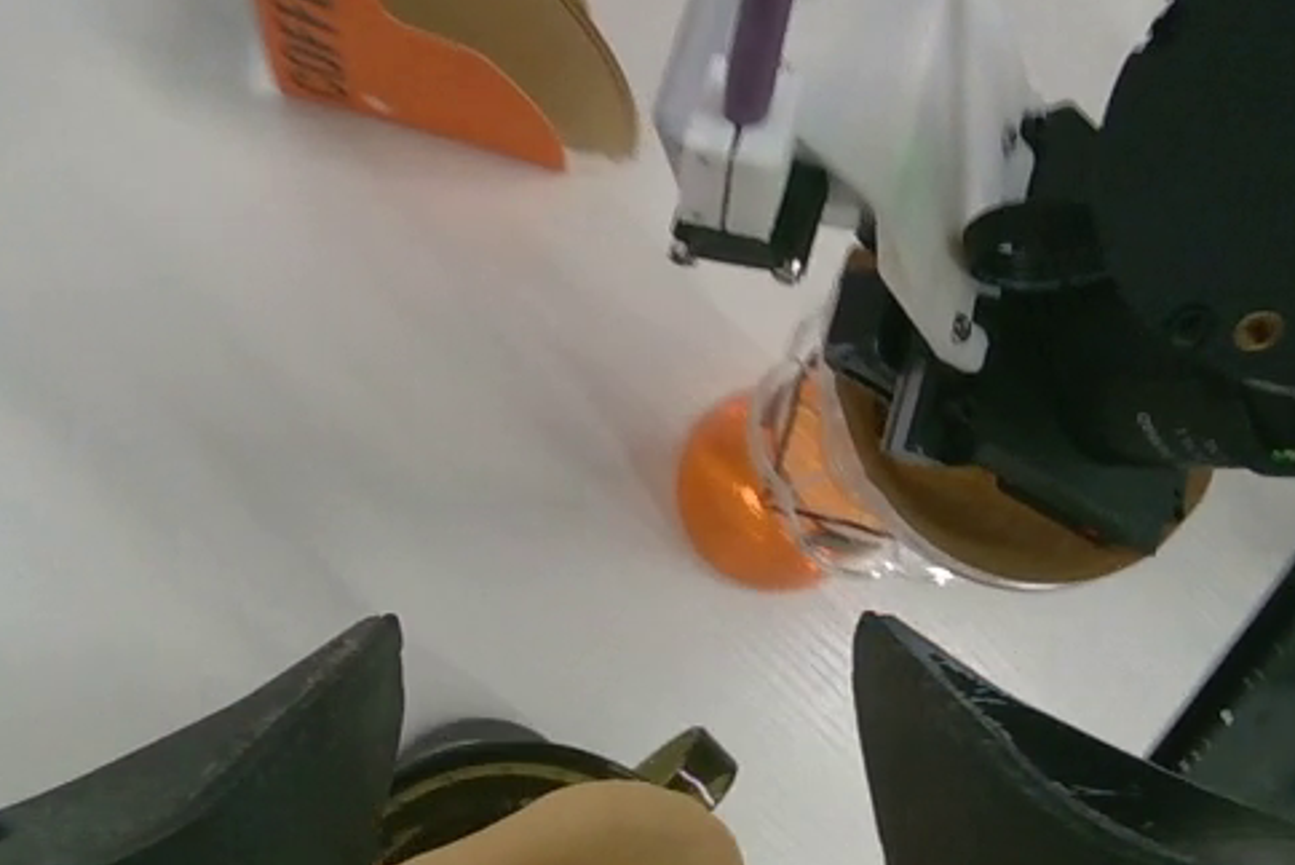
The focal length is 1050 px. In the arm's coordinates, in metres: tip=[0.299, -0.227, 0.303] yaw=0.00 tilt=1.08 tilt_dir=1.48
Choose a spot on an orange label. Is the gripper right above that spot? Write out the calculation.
Orange label: at (341, 49)
Spot straight below the gripper: (519, 688)
Error right in the image ≈ -0.075 m
Error up in the image ≈ 0.237 m
Image right, in the arm's axes = (cos(yaw), sin(yaw)) = (cos(0.00), sin(0.00)) = (1.000, 0.000)
Image up, in the arm's axes = (-sin(yaw), cos(yaw)) = (0.000, 1.000)
Move = error right × image right + error up × image up = -0.075 × (1.000, 0.000) + 0.237 × (0.000, 1.000) = (-0.075, 0.237) m
Target = tip + move = (0.299, -0.227) + (-0.075, 0.237) = (0.224, 0.010) m
Length of the move = √((-0.075)² + 0.237²) = 0.249 m
Lined up (within 0.02 m)? 0.249 ≥ 0.02, so no
